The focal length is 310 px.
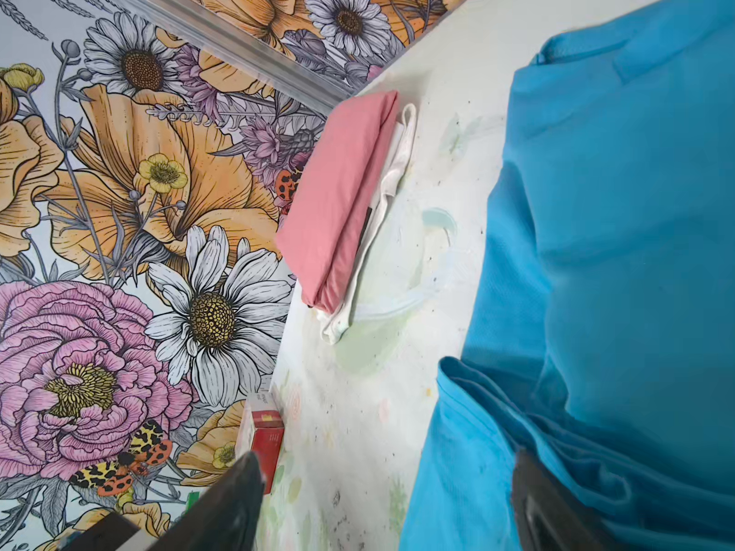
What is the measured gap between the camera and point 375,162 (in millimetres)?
329

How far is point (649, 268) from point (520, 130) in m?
0.098

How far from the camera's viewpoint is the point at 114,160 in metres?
0.527

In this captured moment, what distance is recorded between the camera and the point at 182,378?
0.613 m

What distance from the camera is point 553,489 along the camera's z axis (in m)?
0.071

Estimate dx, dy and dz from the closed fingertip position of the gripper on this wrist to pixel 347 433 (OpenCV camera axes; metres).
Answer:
(-0.027, 0.096, 0.218)

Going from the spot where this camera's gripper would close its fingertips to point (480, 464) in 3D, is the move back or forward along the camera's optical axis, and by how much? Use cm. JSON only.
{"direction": "forward", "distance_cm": 5.4}

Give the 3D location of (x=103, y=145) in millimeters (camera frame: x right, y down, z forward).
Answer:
(-412, -190, 519)

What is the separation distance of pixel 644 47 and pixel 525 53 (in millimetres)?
96

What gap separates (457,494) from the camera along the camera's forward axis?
152 millimetres

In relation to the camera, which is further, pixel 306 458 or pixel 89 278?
pixel 89 278

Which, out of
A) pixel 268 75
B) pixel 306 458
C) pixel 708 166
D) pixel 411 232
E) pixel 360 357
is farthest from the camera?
pixel 268 75

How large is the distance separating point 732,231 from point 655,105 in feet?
0.174

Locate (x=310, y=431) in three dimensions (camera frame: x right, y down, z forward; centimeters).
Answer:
(-7.2, 18.7, 39.5)

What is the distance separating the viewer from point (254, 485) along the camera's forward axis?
0.088 metres

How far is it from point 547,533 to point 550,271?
0.305 feet

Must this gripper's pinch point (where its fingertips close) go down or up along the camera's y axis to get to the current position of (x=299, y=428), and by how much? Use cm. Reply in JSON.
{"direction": "down", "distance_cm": 14.7}

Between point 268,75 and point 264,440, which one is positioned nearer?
point 264,440

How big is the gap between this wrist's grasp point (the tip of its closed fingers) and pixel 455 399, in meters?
0.076

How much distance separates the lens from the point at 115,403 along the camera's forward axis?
0.573 metres

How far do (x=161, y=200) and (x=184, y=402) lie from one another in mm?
357

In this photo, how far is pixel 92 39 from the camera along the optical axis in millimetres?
500

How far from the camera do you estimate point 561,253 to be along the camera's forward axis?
12.8 centimetres

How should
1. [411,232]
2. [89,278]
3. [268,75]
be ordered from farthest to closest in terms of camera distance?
1. [268,75]
2. [89,278]
3. [411,232]

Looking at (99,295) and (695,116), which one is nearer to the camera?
(695,116)

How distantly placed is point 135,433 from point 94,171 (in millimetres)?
432

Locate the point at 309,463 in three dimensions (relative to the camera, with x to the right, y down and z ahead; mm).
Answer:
(-71, 216, 377)
